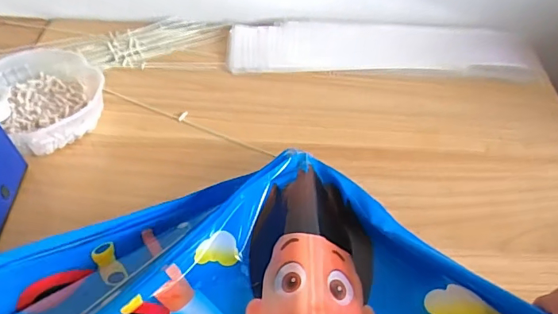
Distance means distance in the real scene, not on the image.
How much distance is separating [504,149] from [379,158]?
16.2 centimetres

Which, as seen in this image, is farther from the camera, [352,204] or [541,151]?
[541,151]

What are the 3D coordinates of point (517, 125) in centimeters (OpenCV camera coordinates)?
(32.6, -4.3, 62.3)

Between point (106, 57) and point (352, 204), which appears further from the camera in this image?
point (106, 57)

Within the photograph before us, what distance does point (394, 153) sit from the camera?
0.59 metres

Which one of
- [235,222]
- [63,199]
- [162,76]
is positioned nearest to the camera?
[235,222]

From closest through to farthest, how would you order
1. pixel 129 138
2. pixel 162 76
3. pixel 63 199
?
pixel 63 199 < pixel 129 138 < pixel 162 76

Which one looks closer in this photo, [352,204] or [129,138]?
[352,204]

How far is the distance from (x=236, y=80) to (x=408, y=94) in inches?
9.68

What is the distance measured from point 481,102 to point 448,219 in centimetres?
21.3

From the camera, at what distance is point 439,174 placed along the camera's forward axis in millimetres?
567

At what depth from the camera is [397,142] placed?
1.983 ft

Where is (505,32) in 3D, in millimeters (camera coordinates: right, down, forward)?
(379, -208, 768)

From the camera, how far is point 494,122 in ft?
2.05

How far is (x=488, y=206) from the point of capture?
1.747ft

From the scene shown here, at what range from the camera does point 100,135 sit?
59.7cm

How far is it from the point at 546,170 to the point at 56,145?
23.36 inches

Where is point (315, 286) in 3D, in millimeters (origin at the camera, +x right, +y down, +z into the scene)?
(34, 121, 433)

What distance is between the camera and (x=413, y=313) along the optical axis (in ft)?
1.43

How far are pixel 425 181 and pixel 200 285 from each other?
29.4 cm

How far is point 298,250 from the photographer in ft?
1.48

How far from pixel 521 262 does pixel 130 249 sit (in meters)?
0.41

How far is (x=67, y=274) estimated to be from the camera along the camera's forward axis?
44.5 centimetres
